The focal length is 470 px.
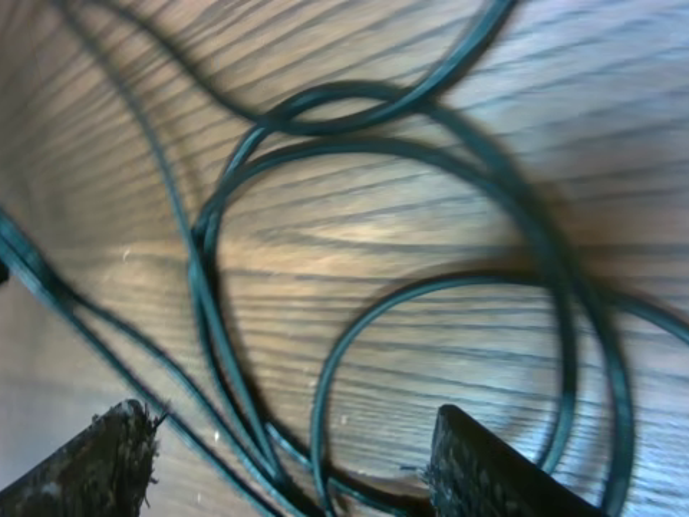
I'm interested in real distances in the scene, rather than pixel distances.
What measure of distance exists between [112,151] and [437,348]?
15.2 centimetres

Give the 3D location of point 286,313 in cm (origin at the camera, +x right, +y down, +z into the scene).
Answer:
(-2.1, 2.0, 16.5)

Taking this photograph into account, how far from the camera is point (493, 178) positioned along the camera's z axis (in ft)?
0.417

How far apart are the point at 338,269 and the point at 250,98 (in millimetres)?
65

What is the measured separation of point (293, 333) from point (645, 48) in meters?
0.125

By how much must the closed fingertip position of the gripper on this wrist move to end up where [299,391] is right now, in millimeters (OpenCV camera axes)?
(-7, 14, 75)

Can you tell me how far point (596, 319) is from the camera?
124 mm

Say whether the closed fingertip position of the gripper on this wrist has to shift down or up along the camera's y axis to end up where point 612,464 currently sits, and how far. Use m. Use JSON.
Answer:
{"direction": "down", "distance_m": 0.020}

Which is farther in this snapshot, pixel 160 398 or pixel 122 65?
pixel 160 398

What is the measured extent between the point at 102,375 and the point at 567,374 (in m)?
0.204

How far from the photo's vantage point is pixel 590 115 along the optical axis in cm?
11.6

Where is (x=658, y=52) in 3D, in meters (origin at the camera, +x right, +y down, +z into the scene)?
(0.068, -0.045, 0.108)

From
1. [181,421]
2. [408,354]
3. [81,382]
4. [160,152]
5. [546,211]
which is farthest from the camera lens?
[81,382]

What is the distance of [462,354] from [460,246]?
0.105 feet

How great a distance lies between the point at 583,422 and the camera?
0.425ft

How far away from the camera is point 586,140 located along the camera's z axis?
11.7 cm

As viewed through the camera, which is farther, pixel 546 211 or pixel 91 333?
pixel 91 333

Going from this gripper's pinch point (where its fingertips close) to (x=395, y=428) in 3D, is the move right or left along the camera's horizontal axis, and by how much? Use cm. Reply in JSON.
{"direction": "right", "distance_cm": 2.6}

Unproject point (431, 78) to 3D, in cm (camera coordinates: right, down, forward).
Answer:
(2.3, -4.9, 12.9)

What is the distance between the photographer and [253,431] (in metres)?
0.183

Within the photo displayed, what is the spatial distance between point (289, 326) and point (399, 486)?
6.5 centimetres

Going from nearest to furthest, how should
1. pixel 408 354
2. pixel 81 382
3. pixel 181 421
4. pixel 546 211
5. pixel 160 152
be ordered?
1. pixel 546 211
2. pixel 408 354
3. pixel 160 152
4. pixel 181 421
5. pixel 81 382

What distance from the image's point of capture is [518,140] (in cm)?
12.3

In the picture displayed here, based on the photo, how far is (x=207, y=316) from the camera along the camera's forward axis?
17.9 cm

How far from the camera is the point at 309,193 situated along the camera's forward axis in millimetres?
152

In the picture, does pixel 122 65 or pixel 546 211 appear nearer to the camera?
pixel 546 211

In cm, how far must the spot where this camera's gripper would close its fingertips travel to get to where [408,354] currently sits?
6.1
